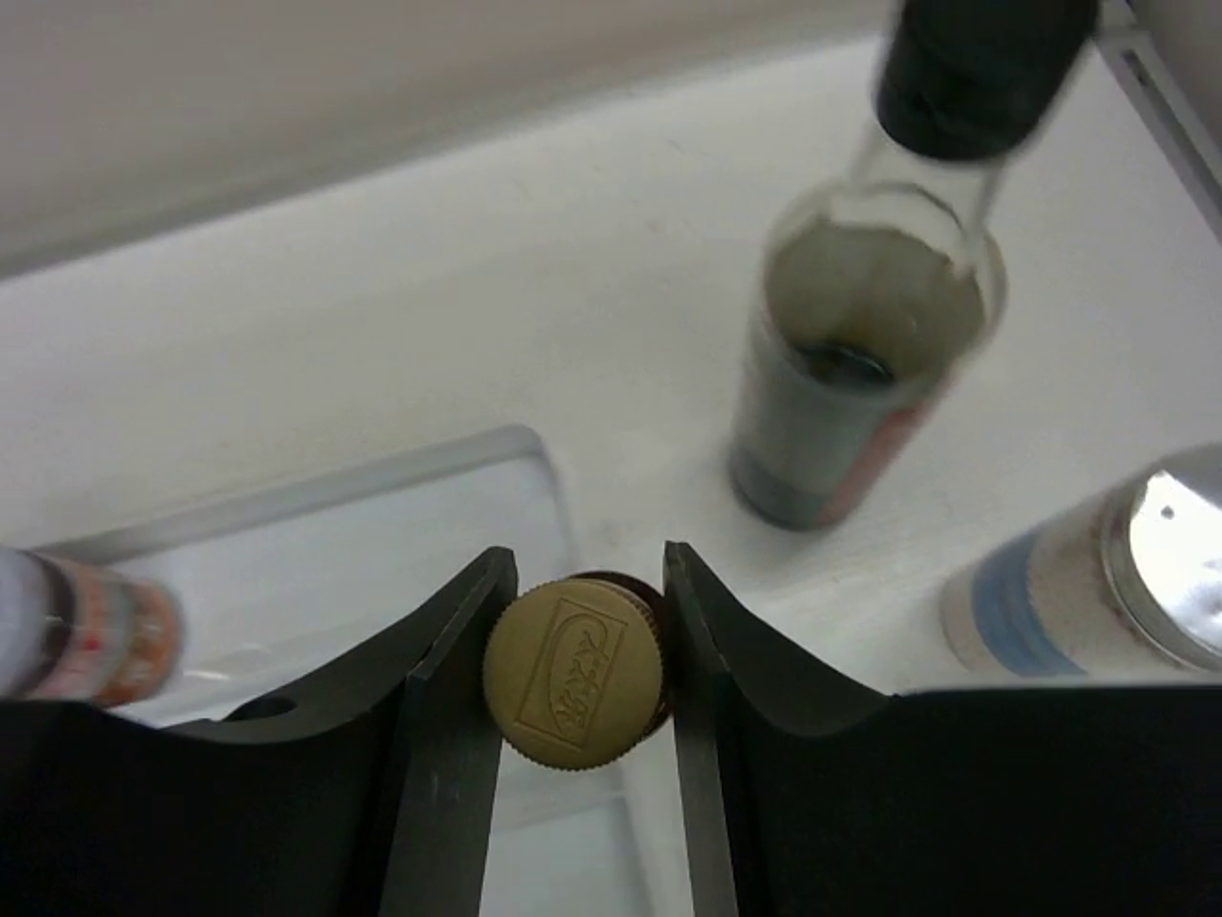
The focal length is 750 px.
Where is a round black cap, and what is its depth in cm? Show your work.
Pixel: (974, 71)
Endpoints: (881, 81), (1062, 81)
Size in pixels = 1062 - 881 = 181 px
Actual size ≈ 2.8 cm
Distance from the camera = focal length · actual size / size in pixels = 750 · 2.8 / 181 = 11.6 cm
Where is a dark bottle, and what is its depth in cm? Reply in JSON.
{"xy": [884, 276], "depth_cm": 17.0}
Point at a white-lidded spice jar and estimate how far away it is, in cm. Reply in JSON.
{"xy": [1110, 591], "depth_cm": 19.6}
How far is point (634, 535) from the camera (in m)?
0.352
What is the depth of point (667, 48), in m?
0.436
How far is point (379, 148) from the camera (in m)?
0.441
